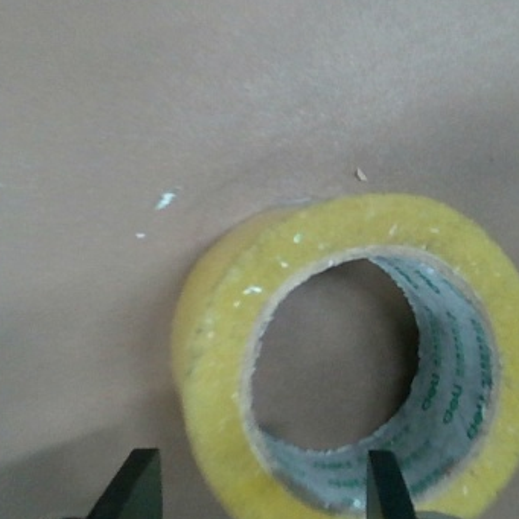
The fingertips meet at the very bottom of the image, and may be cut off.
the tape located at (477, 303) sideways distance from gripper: right: 6 centimeters
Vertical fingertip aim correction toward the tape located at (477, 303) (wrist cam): up
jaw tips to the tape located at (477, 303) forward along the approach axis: 2 centimeters
